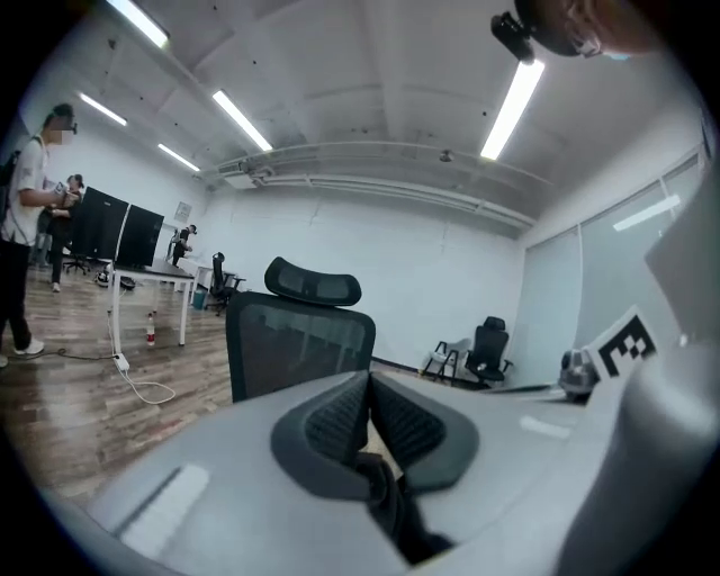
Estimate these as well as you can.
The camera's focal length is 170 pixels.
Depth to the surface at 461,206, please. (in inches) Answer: 89.2 in
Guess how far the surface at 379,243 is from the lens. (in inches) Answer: 113.2 in
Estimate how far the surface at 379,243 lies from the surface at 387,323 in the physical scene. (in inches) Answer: 53.6 in
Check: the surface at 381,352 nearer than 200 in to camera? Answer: yes
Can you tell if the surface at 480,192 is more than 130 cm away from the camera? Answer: yes
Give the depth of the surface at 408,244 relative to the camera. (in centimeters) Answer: 278.8 cm
